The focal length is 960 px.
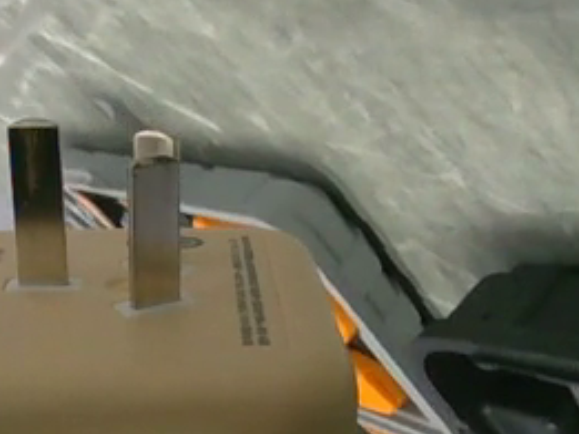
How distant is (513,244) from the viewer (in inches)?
10.05

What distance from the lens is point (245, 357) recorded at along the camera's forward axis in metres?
0.10

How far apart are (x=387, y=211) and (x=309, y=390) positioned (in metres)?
0.19

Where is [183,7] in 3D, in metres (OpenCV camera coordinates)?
(-0.030, -0.056, 0.263)

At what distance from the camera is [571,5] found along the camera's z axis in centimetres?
17.7

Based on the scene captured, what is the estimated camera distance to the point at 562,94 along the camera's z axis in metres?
0.20

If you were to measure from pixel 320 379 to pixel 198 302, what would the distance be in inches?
0.82

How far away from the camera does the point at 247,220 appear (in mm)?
289

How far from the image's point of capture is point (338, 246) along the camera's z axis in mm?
289

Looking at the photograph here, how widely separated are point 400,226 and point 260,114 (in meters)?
0.05

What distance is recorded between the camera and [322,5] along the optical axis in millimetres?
224

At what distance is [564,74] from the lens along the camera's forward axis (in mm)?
192

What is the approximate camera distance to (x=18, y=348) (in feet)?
0.33

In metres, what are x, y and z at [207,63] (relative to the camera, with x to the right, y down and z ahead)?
(-0.025, -0.044, 0.282)

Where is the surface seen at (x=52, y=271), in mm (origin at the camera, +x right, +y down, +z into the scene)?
(-30, 7, 116)
